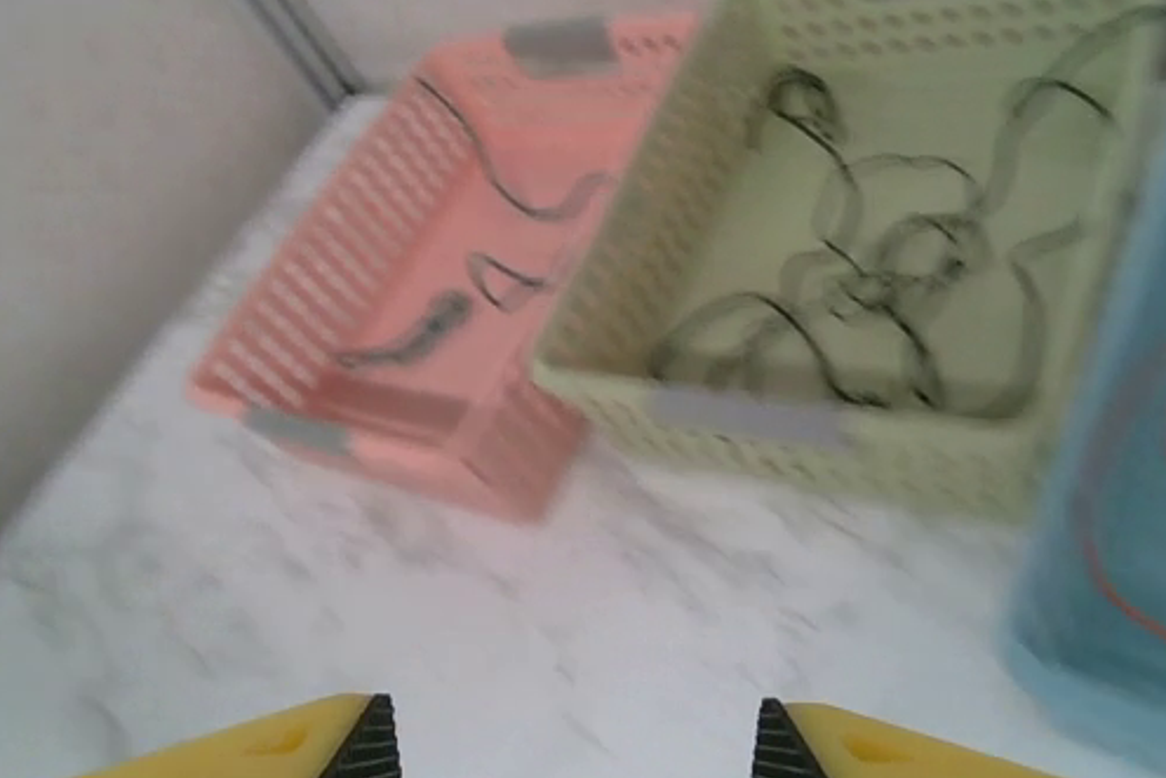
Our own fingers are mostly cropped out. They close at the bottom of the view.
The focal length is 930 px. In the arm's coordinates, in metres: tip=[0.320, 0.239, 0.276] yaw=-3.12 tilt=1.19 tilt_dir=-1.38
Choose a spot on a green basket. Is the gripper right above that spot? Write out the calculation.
Green basket: pixel (708, 215)
Spot straight below the gripper: below the picture
Gap right in the picture ≈ -0.027 m
Gap up in the picture ≈ 0.371 m
Picture right, in the arm's axes = (cos(yaw), sin(yaw)) = (cos(-3.12), sin(-3.12)) = (-1.000, -0.022)
Picture up, in the arm's axes = (-sin(yaw), cos(yaw)) = (0.022, -1.000)
Move = gap right × picture right + gap up × picture up = -0.027 × (-1.000, -0.022) + 0.371 × (0.022, -1.000) = (0.035, -0.370) m
Goal = tip + move = (0.320, 0.239) + (0.035, -0.370) = (0.355, -0.131) m
Distance to move = √(0.035² + (-0.370)²) = 0.372 m
Lined up (within 0.02 m)? 0.372 ≥ 0.02, so no
